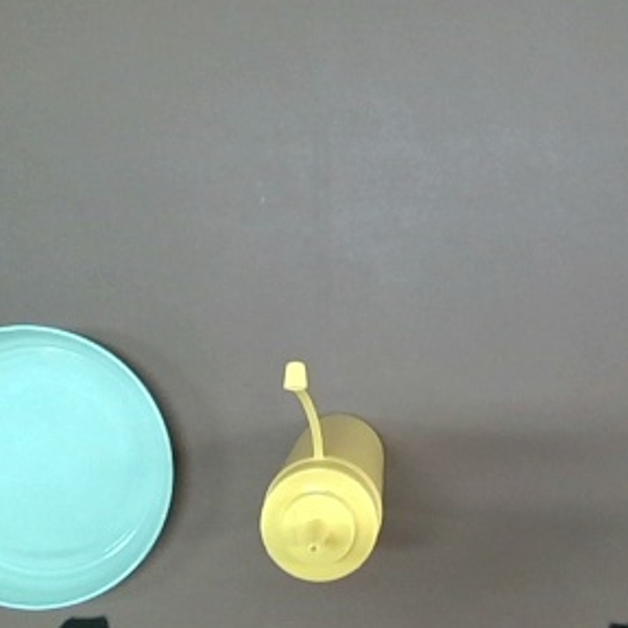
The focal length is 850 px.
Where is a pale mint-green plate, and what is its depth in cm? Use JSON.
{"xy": [31, 459], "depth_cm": 59.2}
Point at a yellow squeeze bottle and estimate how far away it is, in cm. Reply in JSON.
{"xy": [321, 509], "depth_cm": 42.9}
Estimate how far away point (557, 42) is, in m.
0.58
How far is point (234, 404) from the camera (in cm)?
59.8
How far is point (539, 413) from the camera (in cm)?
59.7
